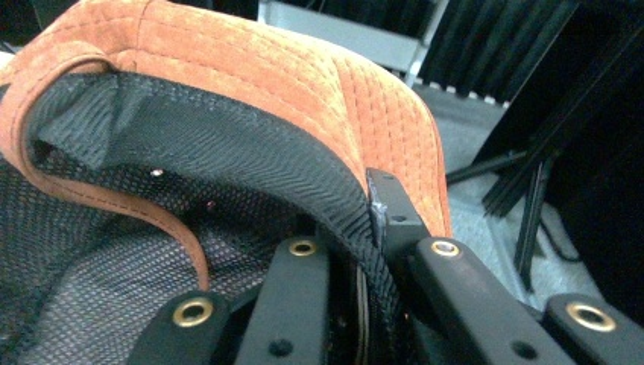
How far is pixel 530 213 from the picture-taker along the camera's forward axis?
3.759 feet

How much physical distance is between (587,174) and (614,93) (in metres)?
0.295

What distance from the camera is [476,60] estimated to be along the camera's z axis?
6.385 feet

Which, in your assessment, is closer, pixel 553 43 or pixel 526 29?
pixel 553 43

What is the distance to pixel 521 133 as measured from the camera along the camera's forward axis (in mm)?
1169

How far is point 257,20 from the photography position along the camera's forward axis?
149.8 centimetres

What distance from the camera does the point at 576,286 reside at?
3.773 ft

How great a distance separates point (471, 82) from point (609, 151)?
1.104 m

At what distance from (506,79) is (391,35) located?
3.106ft

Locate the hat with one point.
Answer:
(304, 78)

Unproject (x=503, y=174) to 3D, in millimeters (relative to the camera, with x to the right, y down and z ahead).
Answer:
(700, -31, 1265)

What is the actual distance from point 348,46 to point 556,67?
0.862 metres

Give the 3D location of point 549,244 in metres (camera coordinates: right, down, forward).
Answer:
(0.879, 0.239, 1.267)

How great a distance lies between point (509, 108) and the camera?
1154 mm

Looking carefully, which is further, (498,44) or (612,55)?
(498,44)

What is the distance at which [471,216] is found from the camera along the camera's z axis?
1302 millimetres

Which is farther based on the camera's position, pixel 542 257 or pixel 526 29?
pixel 526 29

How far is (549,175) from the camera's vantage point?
1129mm
